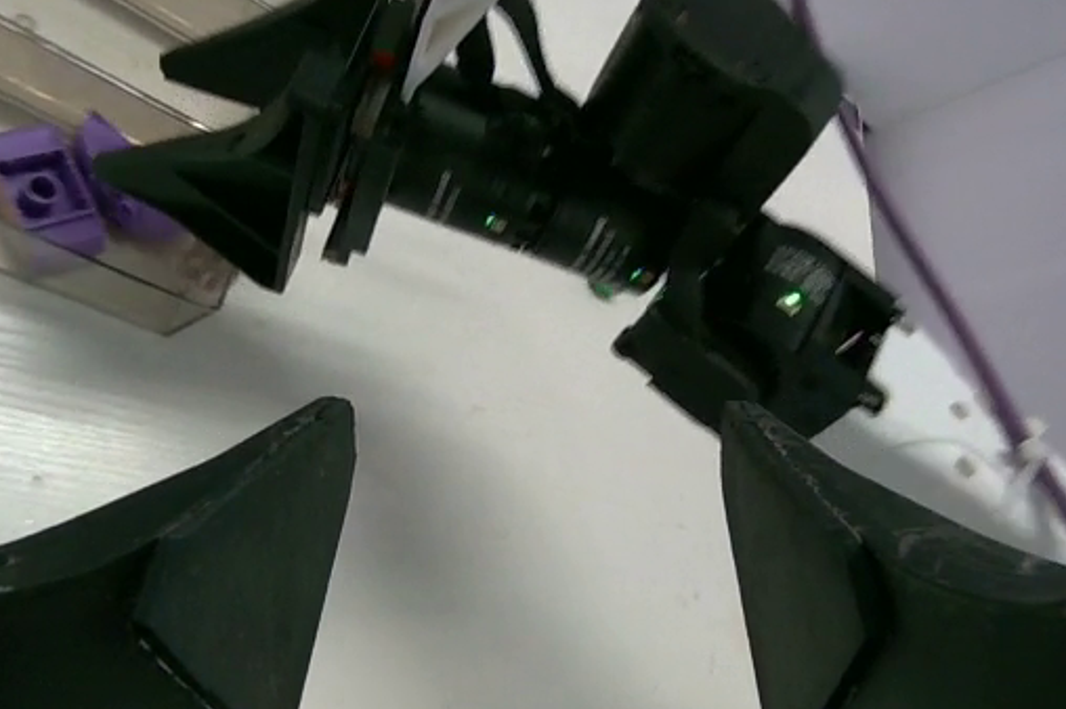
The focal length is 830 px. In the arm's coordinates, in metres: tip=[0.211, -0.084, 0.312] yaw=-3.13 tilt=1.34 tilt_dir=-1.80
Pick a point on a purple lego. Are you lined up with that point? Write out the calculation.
Purple lego: at (26, 170)
Going straight down, the gripper lands at: (69, 534)
Error right in the picture: about -0.051 m
Error up in the picture: about 0.150 m
Picture right, in the arm's axes = (cos(yaw), sin(yaw)) = (cos(-3.13), sin(-3.13)) = (-1.000, -0.012)
Picture up, in the arm's axes = (-sin(yaw), cos(yaw)) = (0.012, -1.000)
Move = error right * picture right + error up * picture up = -0.051 * (-1.000, -0.012) + 0.150 * (0.012, -1.000) = (0.053, -0.149) m
New position = tip + move = (0.211, -0.084) + (0.053, -0.149) = (0.264, -0.233) m
Length of the move = sqrt(0.053^2 + (-0.149)^2) = 0.158 m
Lined up (within 0.02 m)? 0.158 >= 0.02, so no
